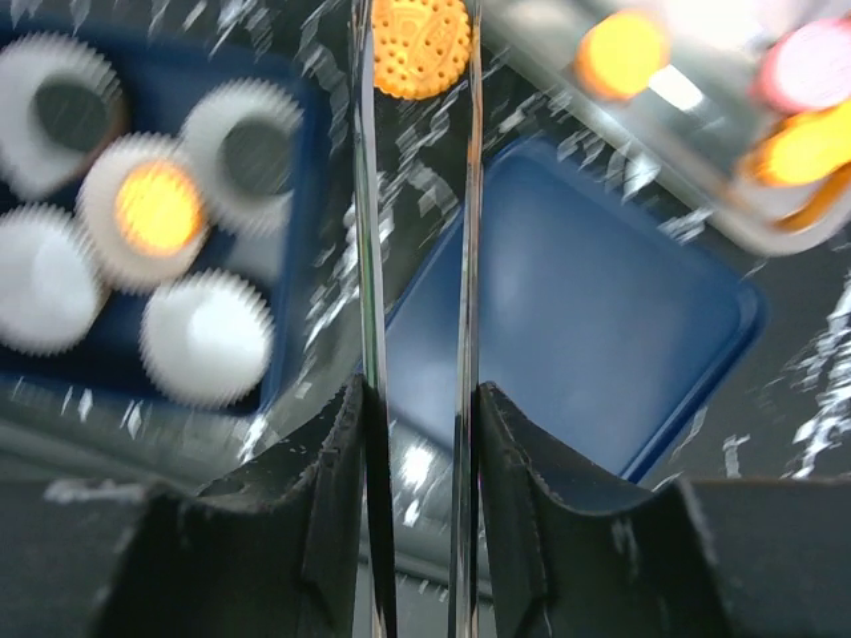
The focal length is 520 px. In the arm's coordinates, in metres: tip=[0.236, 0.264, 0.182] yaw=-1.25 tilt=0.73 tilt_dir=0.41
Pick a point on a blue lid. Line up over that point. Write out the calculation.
Blue lid: pixel (613, 324)
Where the gripper would land: (448, 315)
Gap right in the picture ≈ 0.098 m
Gap up in the picture ≈ -0.005 m
Picture right, in the arm's axes = (cos(yaw), sin(yaw)) = (cos(-1.25), sin(-1.25)) = (0.315, -0.949)
Picture up, in the arm's axes = (-sin(yaw), cos(yaw)) = (0.949, 0.315)
Move = gap right × picture right + gap up × picture up = 0.098 × (0.315, -0.949) + (-0.005) × (0.949, 0.315) = (0.026, -0.095) m
New position = tip + move = (0.236, 0.264) + (0.026, -0.095) = (0.262, 0.169) m
Distance to move = √(0.026² + (-0.095)²) = 0.098 m
Already lined up (within 0.02 m)? 0.098 ≥ 0.02, so no
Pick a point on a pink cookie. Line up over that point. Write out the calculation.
Pink cookie: pixel (805, 73)
Where the gripper would land: (448, 315)
Gap right in the picture ≈ 0.187 m
Gap up in the picture ≈ 0.131 m
Picture right, in the arm's axes = (cos(yaw), sin(yaw)) = (cos(-1.25), sin(-1.25)) = (0.315, -0.949)
Picture up, in the arm's axes = (-sin(yaw), cos(yaw)) = (0.949, 0.315)
Move = gap right × picture right + gap up × picture up = 0.187 × (0.315, -0.949) + 0.131 × (0.949, 0.315) = (0.183, -0.136) m
New position = tip + move = (0.236, 0.264) + (0.183, -0.136) = (0.419, 0.128) m
Distance to move = √(0.183² + (-0.136)²) = 0.228 m
Already lined up (within 0.02 m)? 0.228 ≥ 0.02, so no
